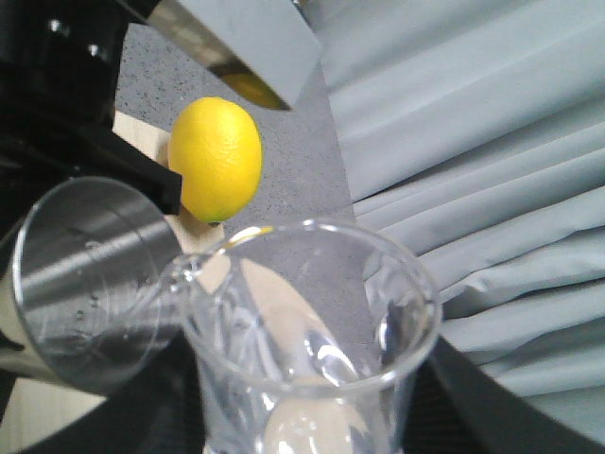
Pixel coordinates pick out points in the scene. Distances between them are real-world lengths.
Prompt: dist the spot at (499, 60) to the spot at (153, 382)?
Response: 26.5 inches.

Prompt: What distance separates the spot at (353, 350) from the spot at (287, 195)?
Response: 15.4 inches.

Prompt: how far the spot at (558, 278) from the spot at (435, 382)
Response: 19.6 inches.

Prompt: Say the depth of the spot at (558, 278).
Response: 20.0 inches.

